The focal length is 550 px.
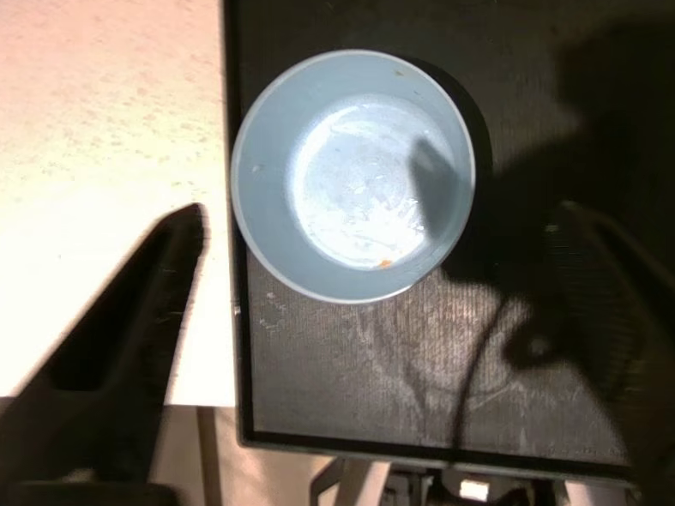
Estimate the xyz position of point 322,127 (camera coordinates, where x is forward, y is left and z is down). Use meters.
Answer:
(0.315, 0.009, -0.071)

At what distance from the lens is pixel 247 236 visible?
301mm

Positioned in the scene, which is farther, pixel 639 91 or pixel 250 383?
pixel 250 383

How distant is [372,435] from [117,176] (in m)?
0.237

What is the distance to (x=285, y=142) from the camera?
0.314m

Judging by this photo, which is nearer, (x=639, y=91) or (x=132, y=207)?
(x=639, y=91)

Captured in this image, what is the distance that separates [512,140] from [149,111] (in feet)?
0.758

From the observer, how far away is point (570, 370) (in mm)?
287

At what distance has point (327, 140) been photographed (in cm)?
31.6

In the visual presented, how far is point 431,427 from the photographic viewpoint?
31.0 cm

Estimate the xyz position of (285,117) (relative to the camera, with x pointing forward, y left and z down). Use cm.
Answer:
(30.5, 2.9, -7.5)

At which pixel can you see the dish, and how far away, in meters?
(352,173), 0.314 meters

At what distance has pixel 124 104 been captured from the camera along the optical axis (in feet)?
1.216

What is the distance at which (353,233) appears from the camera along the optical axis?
0.317 meters

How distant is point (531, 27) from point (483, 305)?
0.149m

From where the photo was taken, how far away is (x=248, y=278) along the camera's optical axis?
0.345 m

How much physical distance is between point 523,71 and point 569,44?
2.5cm

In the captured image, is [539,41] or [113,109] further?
[113,109]
